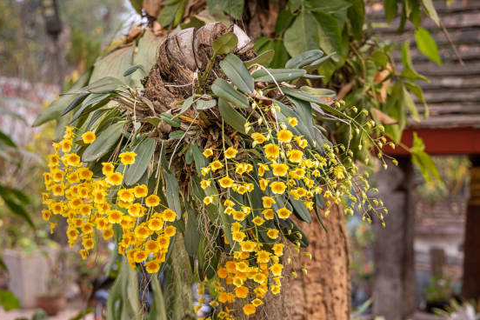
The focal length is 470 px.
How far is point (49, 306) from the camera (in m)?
6.035
